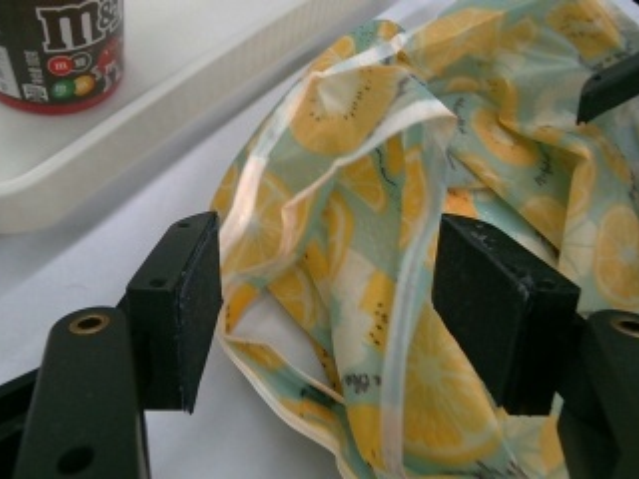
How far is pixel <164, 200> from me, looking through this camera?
0.19 metres or so.
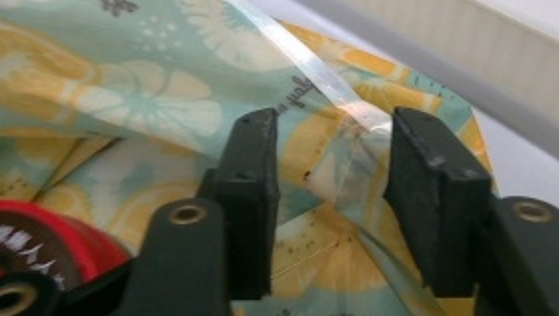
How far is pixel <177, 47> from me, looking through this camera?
0.13 metres or so.
